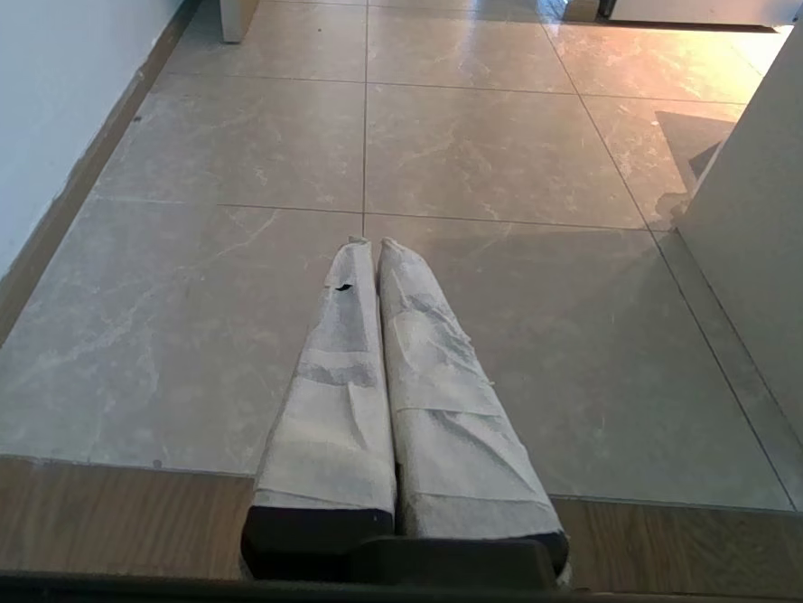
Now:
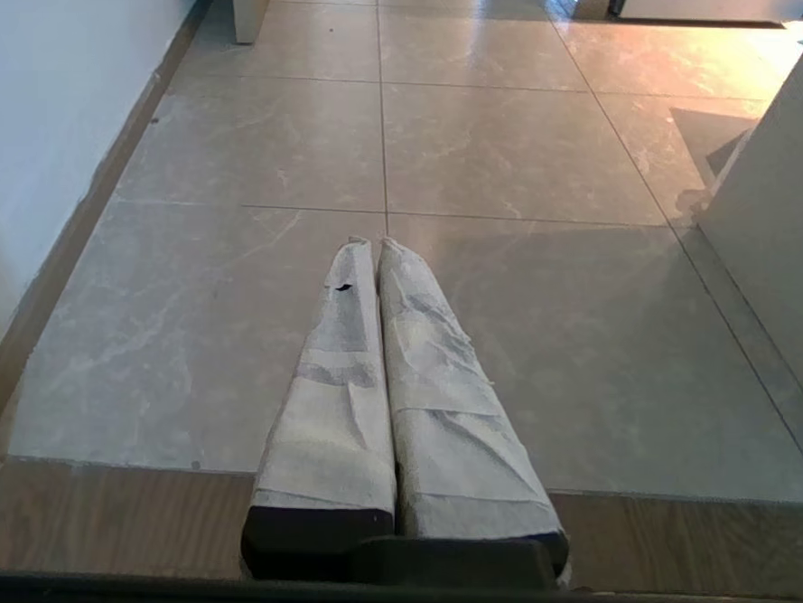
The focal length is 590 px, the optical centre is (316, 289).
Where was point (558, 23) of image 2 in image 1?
[548, 25]
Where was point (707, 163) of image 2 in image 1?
[690, 166]
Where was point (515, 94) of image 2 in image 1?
[500, 95]
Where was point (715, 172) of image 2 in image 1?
[697, 175]
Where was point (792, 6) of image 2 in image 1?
[783, 10]
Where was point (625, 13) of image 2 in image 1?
[615, 15]
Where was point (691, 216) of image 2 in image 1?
[670, 219]
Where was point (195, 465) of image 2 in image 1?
[157, 463]
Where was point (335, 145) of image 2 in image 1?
[316, 144]
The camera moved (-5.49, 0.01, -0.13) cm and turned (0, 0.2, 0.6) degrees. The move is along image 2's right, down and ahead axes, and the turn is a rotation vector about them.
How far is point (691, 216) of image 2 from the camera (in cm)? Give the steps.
Same point in image 1: (670, 219)
Lens distortion: small
Corrected for the turn = (670, 219) rotated by (0, -0.2, -0.6) degrees = (666, 215)
Shift in x = 666 - 691 = -25 px
Pixels from centre = 666 - 316 = 350 px
Depth = (focal length * move right - pixels from centre * move ahead) / shift = (590 * (-5.49) - 350 * (-0.13)) / (-25) = (-3239.1 - (-45.5)) / (-25) = -3193.6 / (-25) = 127.7 cm
